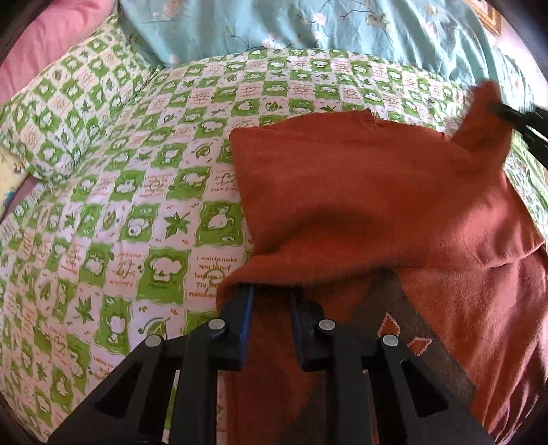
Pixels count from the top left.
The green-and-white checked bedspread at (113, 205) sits 17.7 centimetres from the camera.
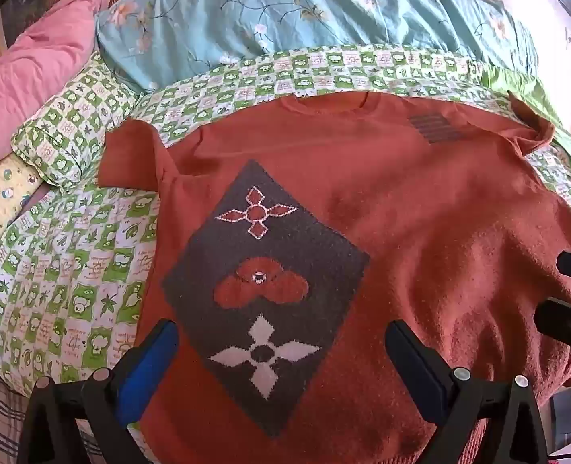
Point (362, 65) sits 45.2 centimetres from the camera.
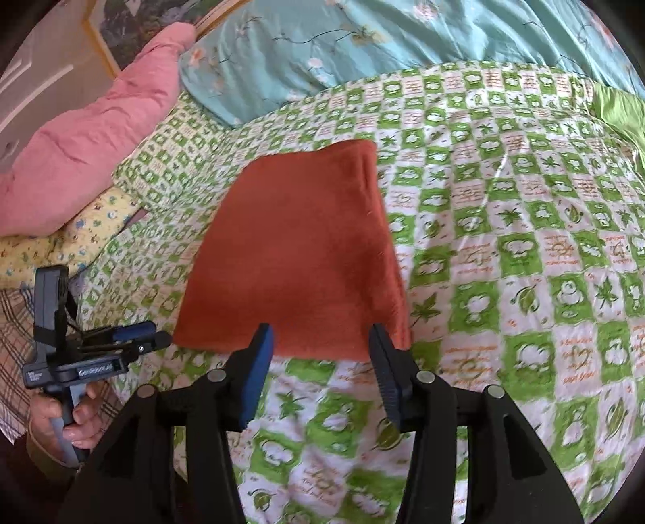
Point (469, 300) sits 15.2 centimetres from the camera.
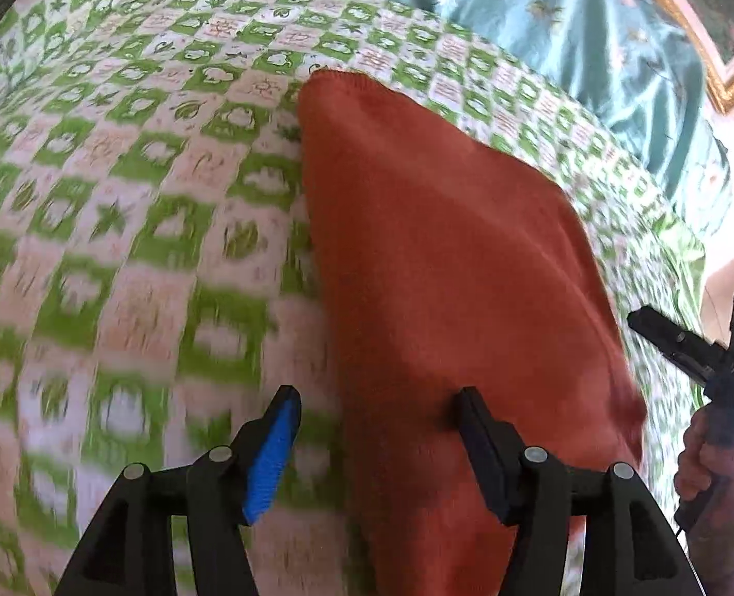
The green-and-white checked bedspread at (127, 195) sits 12.9 centimetres from the camera.
